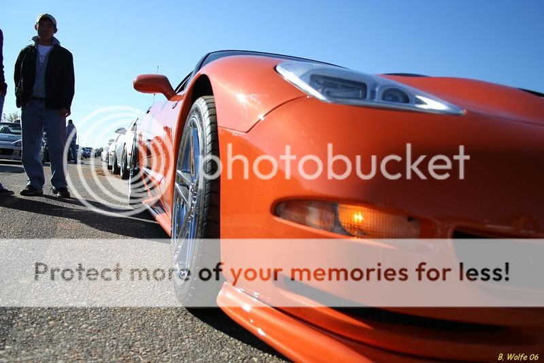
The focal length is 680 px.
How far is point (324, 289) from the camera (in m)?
1.632
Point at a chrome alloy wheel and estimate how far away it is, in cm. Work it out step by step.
Position in the image: (187, 199)
Opposite edges: (181, 278), (194, 114)
Size in the image = √((194 - 181)² + (278 - 114)²) = 165 px
True size ≈ 52.7 cm
Depth = focal length · true size / size in the image = 680 · 52.7 / 165 = 217.2 cm
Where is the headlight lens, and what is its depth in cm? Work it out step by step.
Position in the image: (360, 88)
Opposite edges: (276, 69), (462, 110)
Size in the image = √((462 - 276)² + (110 - 69)²) = 190 px
True size ≈ 50.7 cm
Depth = focal length · true size / size in the image = 680 · 50.7 / 190 = 181.5 cm
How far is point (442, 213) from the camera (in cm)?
156.1
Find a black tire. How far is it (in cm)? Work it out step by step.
Position in the image: (196, 208)
Opposite edges: (194, 304), (200, 98)
Size in the image = √((200 - 194)² + (304 - 98)²) = 206 px
True size ≈ 61.2 cm
Depth = focal length · true size / size in the image = 680 · 61.2 / 206 = 202.0 cm
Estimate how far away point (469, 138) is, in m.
1.644
